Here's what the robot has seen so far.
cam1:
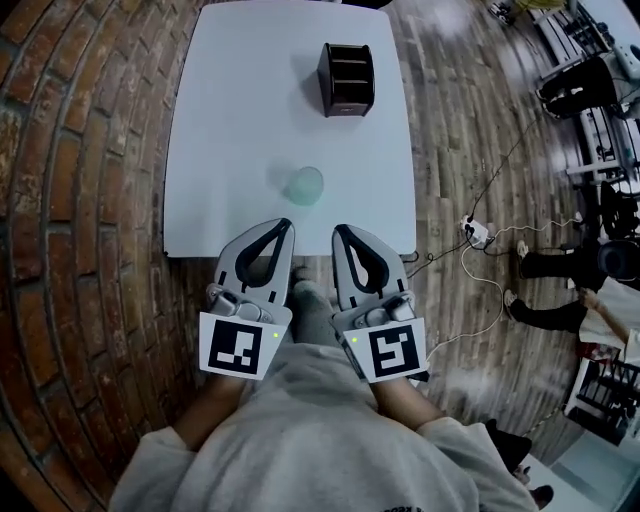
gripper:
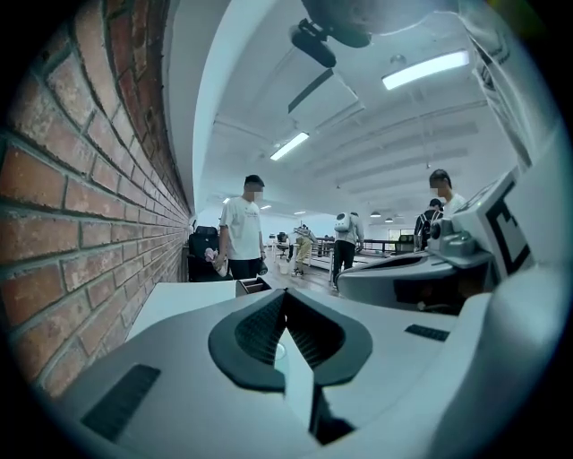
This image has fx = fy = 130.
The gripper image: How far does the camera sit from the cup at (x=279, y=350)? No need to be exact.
roughly 0.3 metres

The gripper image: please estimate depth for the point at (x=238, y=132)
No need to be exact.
roughly 2.1 metres

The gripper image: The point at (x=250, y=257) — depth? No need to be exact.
roughly 1.2 metres

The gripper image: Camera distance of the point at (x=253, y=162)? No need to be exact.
roughly 3.4 metres

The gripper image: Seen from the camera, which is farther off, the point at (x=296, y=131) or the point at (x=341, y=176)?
the point at (x=341, y=176)

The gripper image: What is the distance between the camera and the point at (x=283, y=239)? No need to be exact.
roughly 4.7 metres

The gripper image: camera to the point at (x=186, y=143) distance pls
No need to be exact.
roughly 0.5 metres

